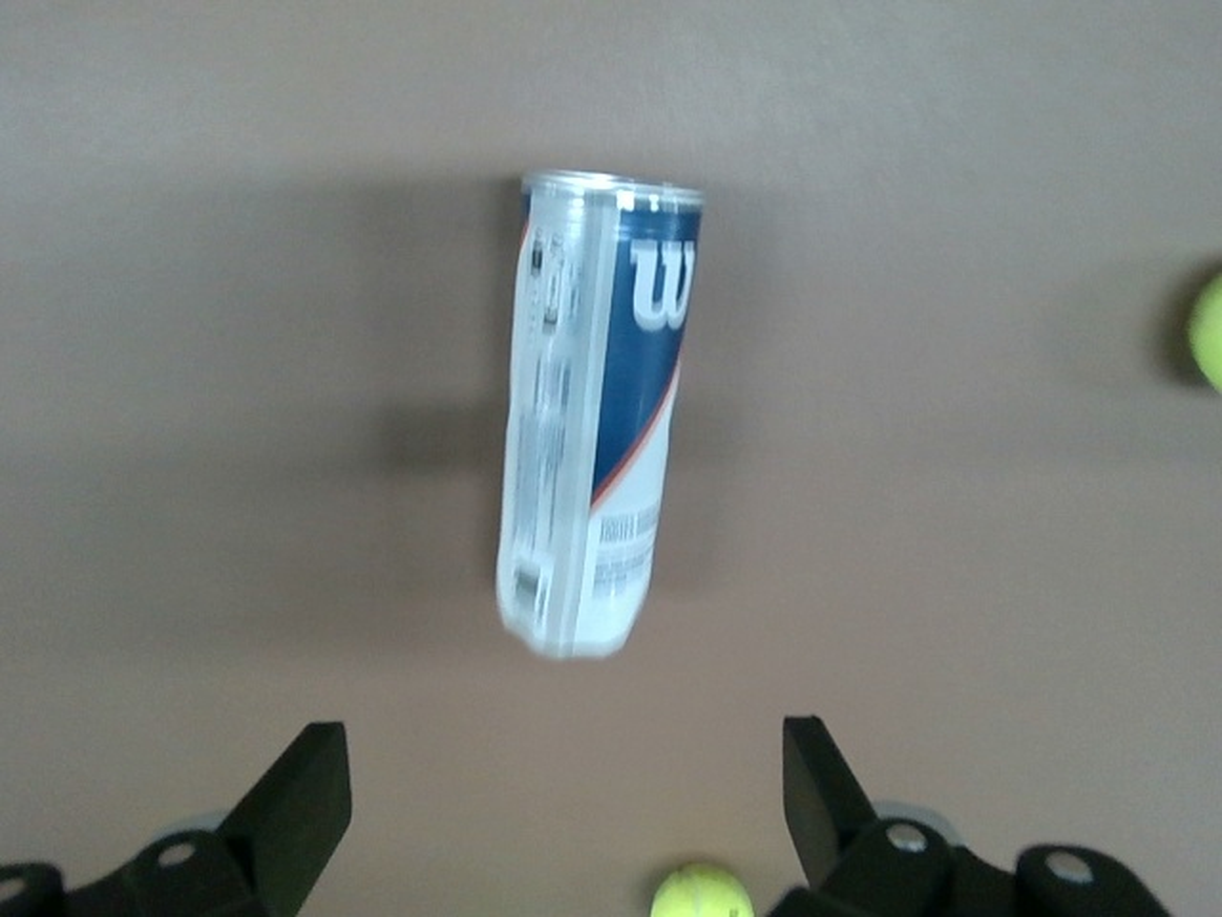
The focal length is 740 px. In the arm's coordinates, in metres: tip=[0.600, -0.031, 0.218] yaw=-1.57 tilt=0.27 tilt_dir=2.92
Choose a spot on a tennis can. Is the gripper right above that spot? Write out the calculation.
Tennis can: at (594, 419)
Going straight down, the gripper lands at: (606, 470)
Error right in the image: about -0.004 m
Error up in the image: about 0.023 m
Image right, in the arm's axes = (cos(yaw), sin(yaw)) = (cos(-1.57), sin(-1.57)) = (0.001, -1.000)
Image up, in the arm's axes = (-sin(yaw), cos(yaw)) = (1.000, 0.001)
Move = error right * image right + error up * image up = -0.004 * (0.001, -1.000) + 0.023 * (1.000, 0.001) = (0.023, 0.004) m
Goal = tip + move = (0.600, -0.031) + (0.023, 0.004) = (0.623, -0.027) m
Length of the move = sqrt(0.023^2 + 0.004^2) = 0.023 m
Lined up (within 0.02 m)? 0.023 >= 0.02, so no
